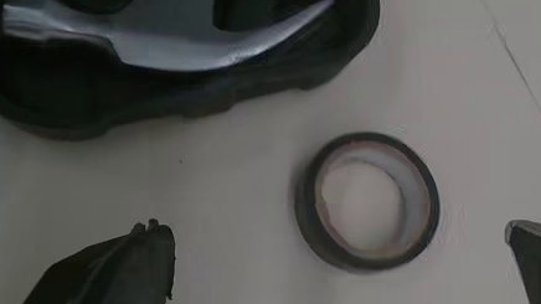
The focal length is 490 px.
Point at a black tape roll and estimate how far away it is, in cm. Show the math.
Pixel: (375, 149)
Opposite edges: (294, 202), (439, 202)
Span in pixels = 439 - 294 = 145 px
True span ~ 5.9 cm
Depth = focal length * true span / span in pixels = 490 * 5.9 / 145 = 19.9 cm
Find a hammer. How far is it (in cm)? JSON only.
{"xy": [165, 31], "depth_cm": 17.1}
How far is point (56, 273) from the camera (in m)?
0.07
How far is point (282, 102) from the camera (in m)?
0.20
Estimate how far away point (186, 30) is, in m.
0.17
